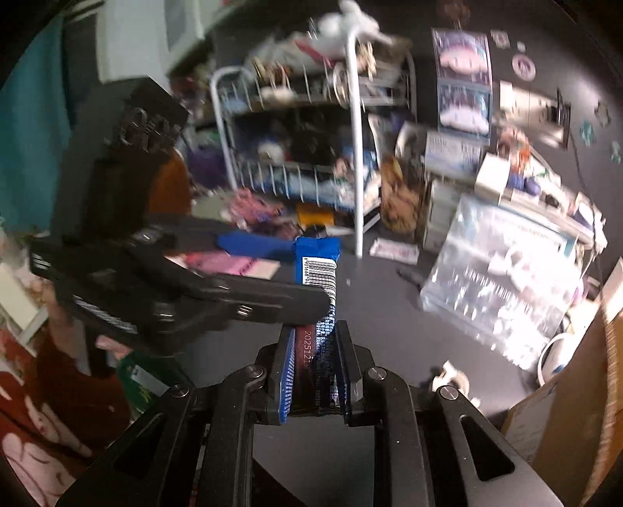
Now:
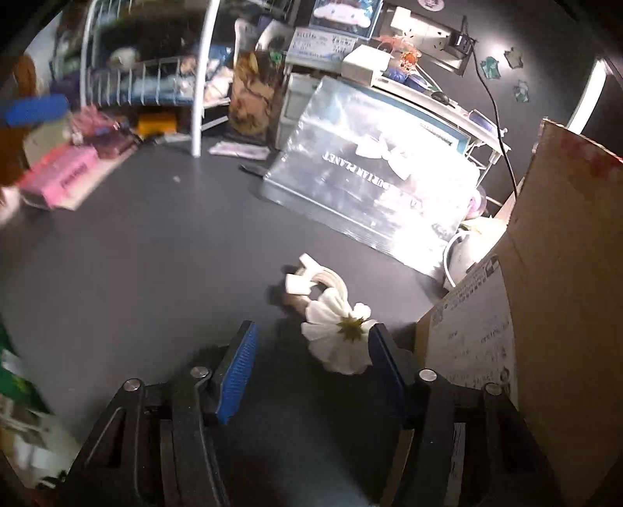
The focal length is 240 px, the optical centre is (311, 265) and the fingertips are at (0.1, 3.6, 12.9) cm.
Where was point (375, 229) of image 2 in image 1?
[496, 335]
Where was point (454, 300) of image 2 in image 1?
[530, 402]
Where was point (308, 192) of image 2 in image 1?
[451, 303]
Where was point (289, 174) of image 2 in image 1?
[438, 288]
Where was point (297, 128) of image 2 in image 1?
[444, 246]
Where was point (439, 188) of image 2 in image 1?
[547, 295]
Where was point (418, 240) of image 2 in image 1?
[525, 340]
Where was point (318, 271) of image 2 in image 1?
[453, 375]
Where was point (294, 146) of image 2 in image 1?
[442, 264]
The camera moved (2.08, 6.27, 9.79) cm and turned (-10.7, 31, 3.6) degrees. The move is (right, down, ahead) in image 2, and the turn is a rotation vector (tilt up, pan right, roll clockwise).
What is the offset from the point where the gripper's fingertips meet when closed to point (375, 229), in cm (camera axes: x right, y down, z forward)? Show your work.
In image 1: (496, 335)
Lens distortion: too large to triangulate
Depth by eye ≈ 24.3 cm
Right of the camera ≈ 6.7 cm
Down from the camera ≈ -3.8 cm
Offset = (right, down, depth) - fingertips = (6.7, -3.8, 24.3) - (0.1, 3.6, 12.9) = (6.6, -7.4, 11.4) cm
Is that point where the fingertips would close? no
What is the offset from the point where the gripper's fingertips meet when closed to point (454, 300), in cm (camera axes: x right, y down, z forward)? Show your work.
In image 1: (530, 402)
Lens distortion: too large to triangulate
Depth by eye ≈ 13.9 cm
Right of the camera ≈ 9.6 cm
Down from the camera ≈ 2.3 cm
Offset = (right, down, depth) - fingertips = (9.6, 2.3, 13.9) - (0.1, 3.6, 12.9) = (9.5, -1.3, 1.0) cm
Is that point where the fingertips would close? no
